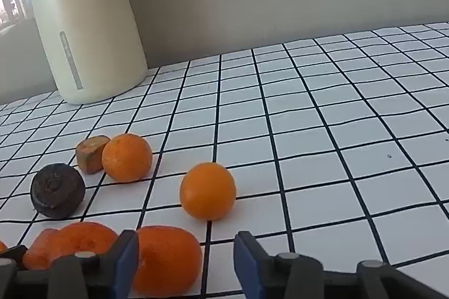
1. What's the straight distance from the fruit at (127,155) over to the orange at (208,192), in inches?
My estimate is 3.4 inches.
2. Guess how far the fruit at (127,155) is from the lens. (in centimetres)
28.5 centimetres, roughly.
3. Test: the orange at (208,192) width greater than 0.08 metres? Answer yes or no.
No.
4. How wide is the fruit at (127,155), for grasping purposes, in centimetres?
About 3.8 centimetres, judging by the image.
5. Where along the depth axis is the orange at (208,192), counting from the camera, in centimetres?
Somewhere near 22.3 centimetres.
